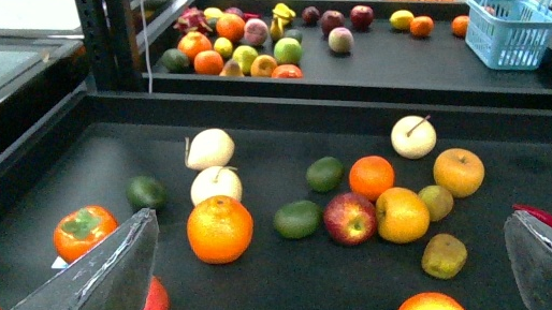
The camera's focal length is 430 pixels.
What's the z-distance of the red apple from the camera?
approximately 665 mm
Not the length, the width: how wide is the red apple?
approximately 81 mm
